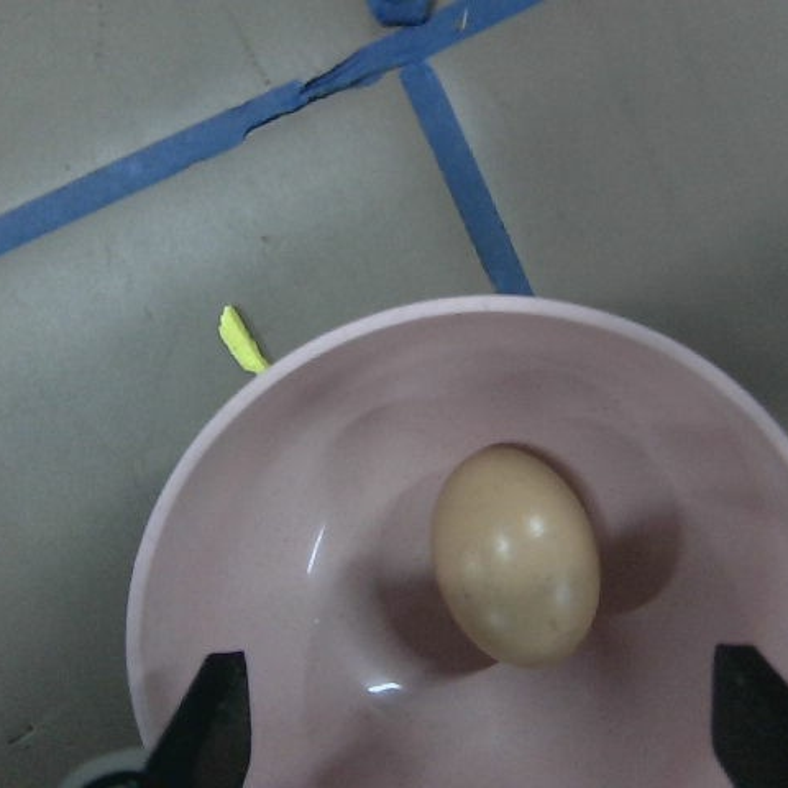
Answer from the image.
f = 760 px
Q: Suppose another picture is butted against this photo's left edge. Is the egg @ (513, 537) nearer that shared border than the opposite edge?
A: no
Q: If you read the photo like a line of English text, does the egg @ (513, 537) come before or after the middle?
A: after
